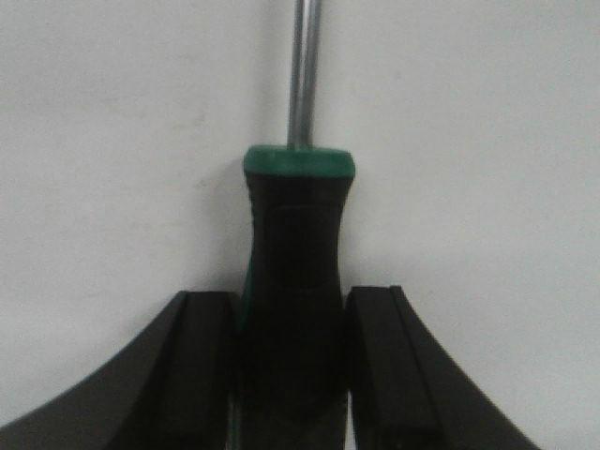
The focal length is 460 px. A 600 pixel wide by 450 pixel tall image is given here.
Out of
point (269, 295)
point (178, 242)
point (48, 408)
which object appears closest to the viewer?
point (48, 408)

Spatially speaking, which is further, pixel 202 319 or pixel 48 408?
pixel 202 319

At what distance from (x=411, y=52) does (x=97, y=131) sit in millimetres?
80

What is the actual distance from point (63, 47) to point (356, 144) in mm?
74

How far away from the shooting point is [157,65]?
0.362 feet

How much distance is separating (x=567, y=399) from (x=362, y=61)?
0.417ft

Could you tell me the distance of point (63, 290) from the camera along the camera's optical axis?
0.393 feet

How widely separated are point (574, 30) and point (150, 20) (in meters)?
0.108

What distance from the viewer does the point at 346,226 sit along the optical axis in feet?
0.423

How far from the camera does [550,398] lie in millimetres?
151

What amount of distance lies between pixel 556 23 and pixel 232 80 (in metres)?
0.085

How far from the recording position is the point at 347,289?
0.437 feet

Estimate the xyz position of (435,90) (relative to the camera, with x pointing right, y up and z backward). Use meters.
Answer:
(0.038, 0.030, -0.122)

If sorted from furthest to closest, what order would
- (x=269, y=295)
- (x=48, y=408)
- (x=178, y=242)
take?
1. (x=178, y=242)
2. (x=269, y=295)
3. (x=48, y=408)

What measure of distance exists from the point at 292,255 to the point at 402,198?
0.045m

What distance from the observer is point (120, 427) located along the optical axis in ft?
0.241

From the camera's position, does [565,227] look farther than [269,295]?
Yes

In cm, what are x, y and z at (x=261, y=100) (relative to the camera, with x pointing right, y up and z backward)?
(-0.7, 2.6, -11.5)

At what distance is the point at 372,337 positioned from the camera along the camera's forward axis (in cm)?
9.3

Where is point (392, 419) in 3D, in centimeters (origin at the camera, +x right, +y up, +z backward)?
(1.7, -3.6, -7.8)

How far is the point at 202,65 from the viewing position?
111mm

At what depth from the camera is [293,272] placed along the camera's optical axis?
0.319 feet

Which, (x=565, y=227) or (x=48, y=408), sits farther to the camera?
(x=565, y=227)
